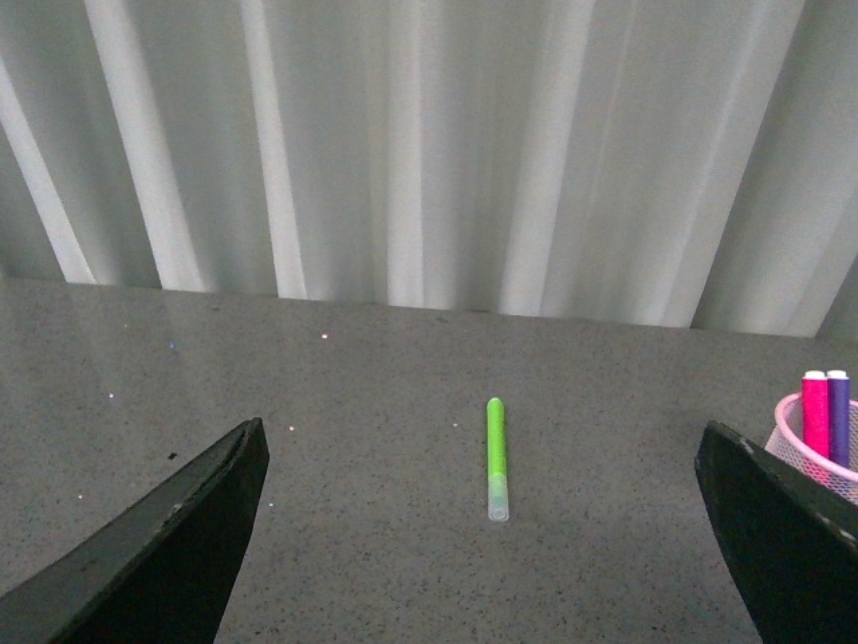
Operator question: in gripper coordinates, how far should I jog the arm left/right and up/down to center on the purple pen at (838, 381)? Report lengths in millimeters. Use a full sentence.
Move the gripper 290 millimetres to the right and 156 millimetres down.
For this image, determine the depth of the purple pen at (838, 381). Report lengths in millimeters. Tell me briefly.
386 millimetres.
